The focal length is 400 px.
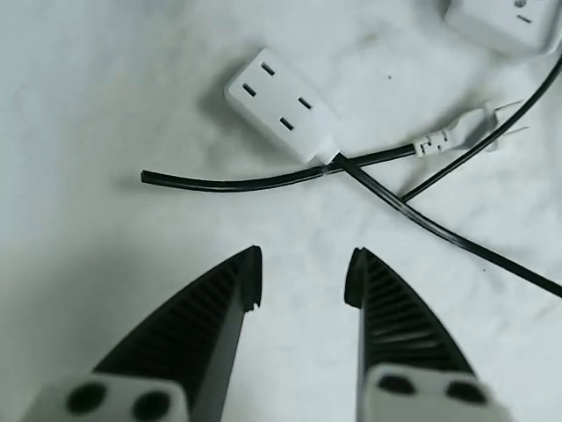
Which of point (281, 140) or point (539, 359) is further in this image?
point (539, 359)

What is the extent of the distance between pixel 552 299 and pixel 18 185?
264 millimetres

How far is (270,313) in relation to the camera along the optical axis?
7.60 inches

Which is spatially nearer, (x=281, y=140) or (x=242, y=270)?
(x=242, y=270)

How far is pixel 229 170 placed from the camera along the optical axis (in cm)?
19.3

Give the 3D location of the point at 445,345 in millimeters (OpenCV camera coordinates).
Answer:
(37, 31, 88)

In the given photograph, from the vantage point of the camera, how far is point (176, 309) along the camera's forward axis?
0.10 meters

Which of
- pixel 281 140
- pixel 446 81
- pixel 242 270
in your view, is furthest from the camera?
pixel 446 81

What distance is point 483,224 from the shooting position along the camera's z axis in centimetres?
19.5

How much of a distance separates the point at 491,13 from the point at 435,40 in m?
0.03

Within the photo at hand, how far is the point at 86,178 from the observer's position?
0.19 m

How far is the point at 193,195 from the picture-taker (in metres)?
0.19

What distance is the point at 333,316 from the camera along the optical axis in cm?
19.4

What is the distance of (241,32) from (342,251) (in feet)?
0.38

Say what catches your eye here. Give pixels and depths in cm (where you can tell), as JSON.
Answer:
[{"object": "black cord", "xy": [457, 236]}, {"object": "outlet block", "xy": [505, 17], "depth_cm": 17.5}]

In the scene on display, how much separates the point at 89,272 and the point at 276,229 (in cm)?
9.1

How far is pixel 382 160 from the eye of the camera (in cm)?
19.1

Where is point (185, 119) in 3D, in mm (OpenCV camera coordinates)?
(-44, -42, 192)
